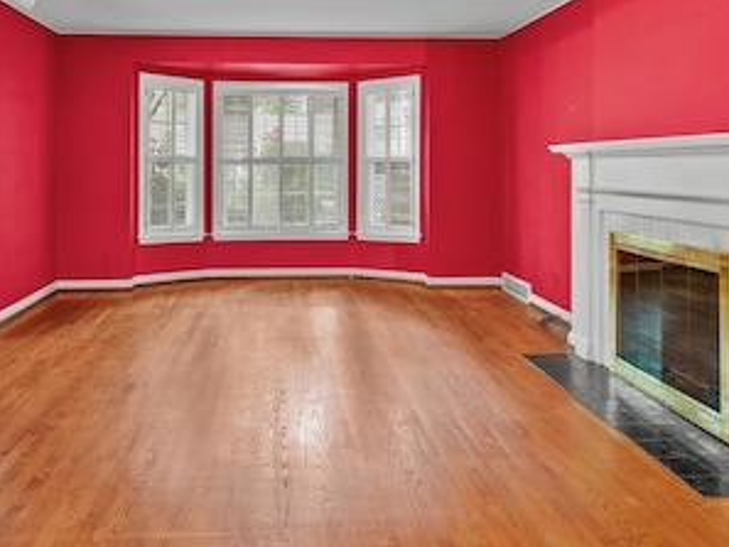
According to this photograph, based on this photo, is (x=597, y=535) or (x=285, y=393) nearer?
(x=597, y=535)

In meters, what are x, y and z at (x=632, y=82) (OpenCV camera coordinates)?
(1.61, -1.18, 4.45)

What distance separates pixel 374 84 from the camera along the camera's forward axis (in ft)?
25.9

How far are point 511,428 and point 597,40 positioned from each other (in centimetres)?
279

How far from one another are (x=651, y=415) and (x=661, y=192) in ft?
3.68

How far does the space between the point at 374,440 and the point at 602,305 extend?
6.48 feet

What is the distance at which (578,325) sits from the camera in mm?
4904

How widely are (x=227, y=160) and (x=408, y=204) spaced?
2099 mm

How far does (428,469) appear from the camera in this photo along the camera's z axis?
3.04m

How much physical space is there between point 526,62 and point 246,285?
11.7 ft

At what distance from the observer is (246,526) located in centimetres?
254

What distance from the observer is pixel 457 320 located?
6035 mm

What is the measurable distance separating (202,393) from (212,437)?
688 mm

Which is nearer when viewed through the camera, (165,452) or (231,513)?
(231,513)

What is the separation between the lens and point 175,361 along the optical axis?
15.1 ft

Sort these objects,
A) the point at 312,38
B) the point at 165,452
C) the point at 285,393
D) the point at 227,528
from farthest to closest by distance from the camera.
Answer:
the point at 312,38 → the point at 285,393 → the point at 165,452 → the point at 227,528

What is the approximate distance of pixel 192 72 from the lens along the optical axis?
7.69m

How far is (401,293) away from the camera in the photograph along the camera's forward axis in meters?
7.27

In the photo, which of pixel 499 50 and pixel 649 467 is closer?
pixel 649 467

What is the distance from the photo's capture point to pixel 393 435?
11.2 ft

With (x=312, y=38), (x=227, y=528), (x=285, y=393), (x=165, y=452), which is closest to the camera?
(x=227, y=528)

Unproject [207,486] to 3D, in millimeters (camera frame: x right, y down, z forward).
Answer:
(-611, 812, 2832)

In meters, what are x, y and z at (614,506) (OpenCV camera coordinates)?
(0.89, 0.83, 2.78)
